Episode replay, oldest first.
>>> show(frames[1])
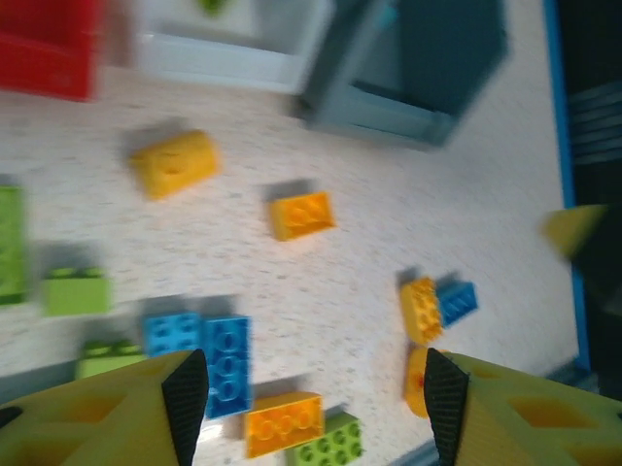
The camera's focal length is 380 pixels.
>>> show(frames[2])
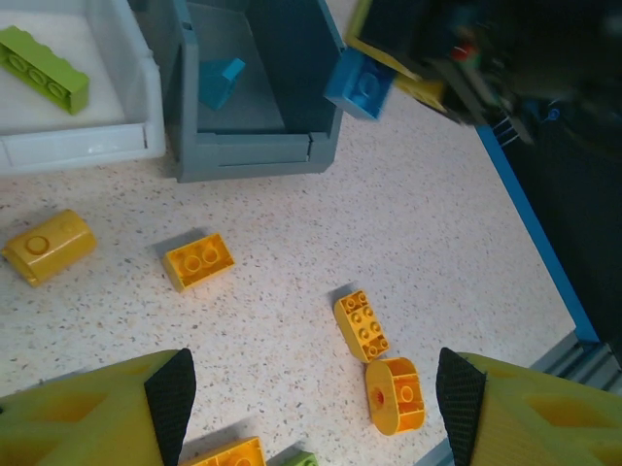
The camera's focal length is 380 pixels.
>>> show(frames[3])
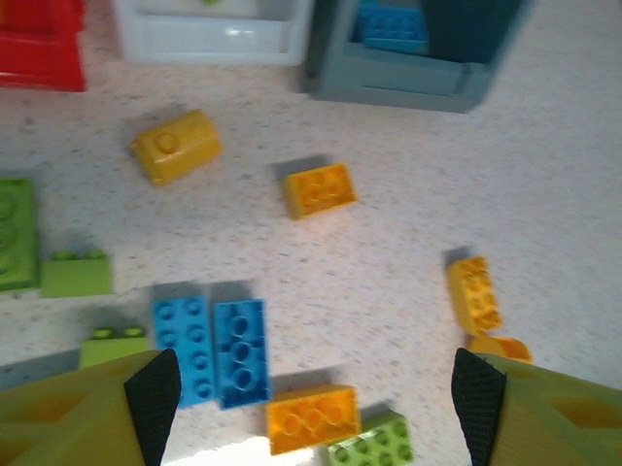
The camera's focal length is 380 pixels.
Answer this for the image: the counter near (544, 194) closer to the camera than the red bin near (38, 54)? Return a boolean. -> false
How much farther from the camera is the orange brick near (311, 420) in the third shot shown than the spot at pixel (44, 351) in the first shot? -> 3.5 centimetres
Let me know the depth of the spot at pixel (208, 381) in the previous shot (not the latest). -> 29.3 centimetres
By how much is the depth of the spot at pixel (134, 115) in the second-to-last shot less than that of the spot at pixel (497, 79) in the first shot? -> 20.1 centimetres
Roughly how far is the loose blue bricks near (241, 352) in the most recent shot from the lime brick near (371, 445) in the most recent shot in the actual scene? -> 11.4 centimetres
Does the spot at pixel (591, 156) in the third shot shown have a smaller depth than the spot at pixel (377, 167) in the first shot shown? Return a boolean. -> false
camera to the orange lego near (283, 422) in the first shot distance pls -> 27.5 centimetres
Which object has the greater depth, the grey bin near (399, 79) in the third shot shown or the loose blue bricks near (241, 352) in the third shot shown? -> the grey bin
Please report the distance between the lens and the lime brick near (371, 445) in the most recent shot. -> 25.9 centimetres
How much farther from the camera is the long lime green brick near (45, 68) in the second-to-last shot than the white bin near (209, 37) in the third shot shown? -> 4.9 centimetres
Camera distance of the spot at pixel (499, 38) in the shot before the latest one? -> 14.7 centimetres
